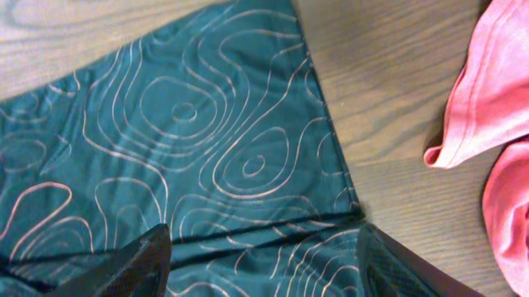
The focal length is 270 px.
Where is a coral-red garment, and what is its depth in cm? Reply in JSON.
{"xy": [506, 196], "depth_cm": 21.2}
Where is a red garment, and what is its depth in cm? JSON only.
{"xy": [488, 108], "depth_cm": 21.9}
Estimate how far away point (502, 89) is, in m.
0.222
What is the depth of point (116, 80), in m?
0.299
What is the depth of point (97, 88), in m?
0.304
